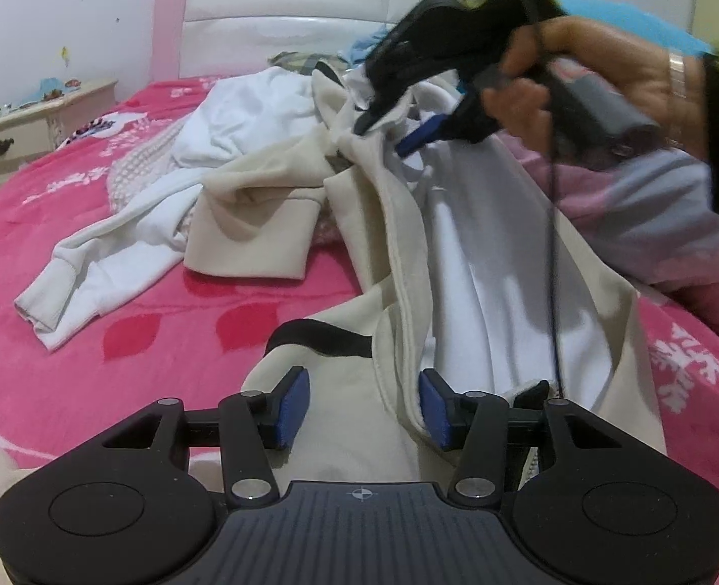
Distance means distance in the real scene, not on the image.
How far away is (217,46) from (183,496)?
1192 millimetres

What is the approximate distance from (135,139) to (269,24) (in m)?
0.64

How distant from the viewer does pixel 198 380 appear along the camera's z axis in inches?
7.85

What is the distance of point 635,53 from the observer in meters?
0.12

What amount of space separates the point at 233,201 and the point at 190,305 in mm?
81

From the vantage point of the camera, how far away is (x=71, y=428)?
157 millimetres

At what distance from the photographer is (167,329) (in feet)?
0.74

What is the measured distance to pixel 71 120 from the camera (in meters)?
0.74

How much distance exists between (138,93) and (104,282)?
2.847 feet

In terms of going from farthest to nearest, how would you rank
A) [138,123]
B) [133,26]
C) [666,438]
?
[133,26]
[138,123]
[666,438]

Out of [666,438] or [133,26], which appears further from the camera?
[133,26]

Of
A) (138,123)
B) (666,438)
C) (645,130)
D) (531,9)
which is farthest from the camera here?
(138,123)

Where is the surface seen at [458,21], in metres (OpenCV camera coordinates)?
(0.054, -0.150, 0.165)

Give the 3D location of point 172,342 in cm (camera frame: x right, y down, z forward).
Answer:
(-11.9, 3.2, 21.9)

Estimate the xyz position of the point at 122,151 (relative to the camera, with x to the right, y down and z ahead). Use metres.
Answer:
(-0.374, -0.222, 0.483)

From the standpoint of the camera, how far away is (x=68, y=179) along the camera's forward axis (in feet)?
1.30

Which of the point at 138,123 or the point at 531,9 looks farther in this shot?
the point at 138,123

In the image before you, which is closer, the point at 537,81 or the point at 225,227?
the point at 537,81

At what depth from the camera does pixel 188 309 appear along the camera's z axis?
0.797ft

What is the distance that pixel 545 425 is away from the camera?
8.2cm

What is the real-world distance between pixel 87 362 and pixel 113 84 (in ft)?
3.90

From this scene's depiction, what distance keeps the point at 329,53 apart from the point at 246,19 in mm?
277

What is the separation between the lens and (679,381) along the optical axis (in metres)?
0.22
